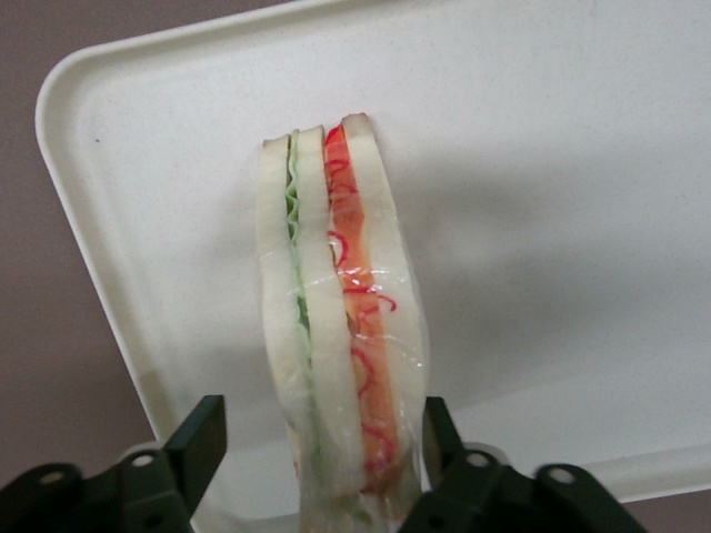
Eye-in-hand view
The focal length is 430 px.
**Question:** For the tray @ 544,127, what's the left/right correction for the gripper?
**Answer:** 9.3 cm right

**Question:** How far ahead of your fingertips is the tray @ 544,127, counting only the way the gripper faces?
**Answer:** roughly 4.1 cm

